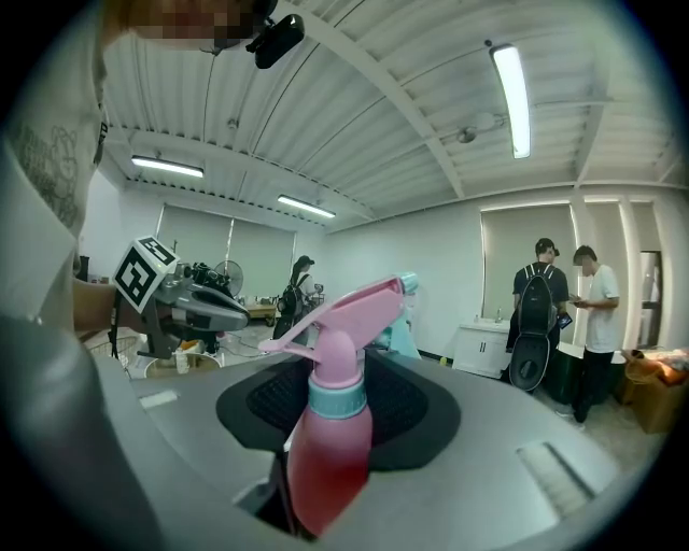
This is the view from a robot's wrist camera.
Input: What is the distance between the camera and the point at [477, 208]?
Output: Maybe 208 cm.
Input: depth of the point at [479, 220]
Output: 206 cm.
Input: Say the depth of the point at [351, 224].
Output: Its depth is about 403 cm.
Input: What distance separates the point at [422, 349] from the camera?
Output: It's roughly 253 cm from the lens.
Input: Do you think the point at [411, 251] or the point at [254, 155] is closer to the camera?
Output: It looks like the point at [254, 155] is nearer.
